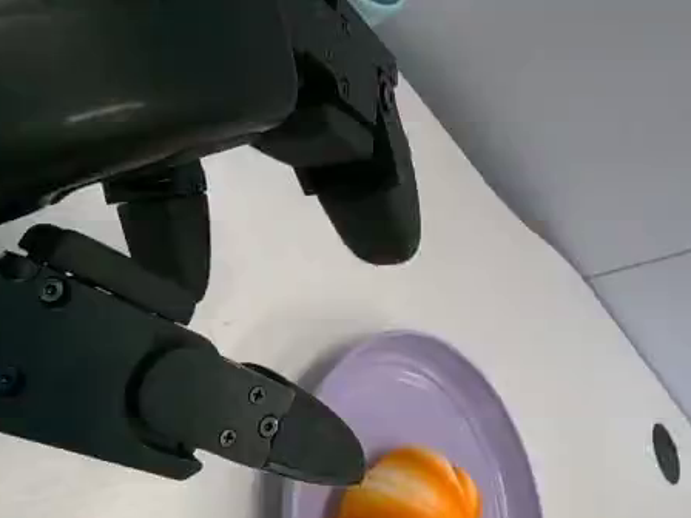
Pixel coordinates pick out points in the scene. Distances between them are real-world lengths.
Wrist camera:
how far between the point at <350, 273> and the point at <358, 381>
2.7 inches.
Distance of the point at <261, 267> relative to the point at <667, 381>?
20.5 inches.
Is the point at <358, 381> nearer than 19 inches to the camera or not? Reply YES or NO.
YES.
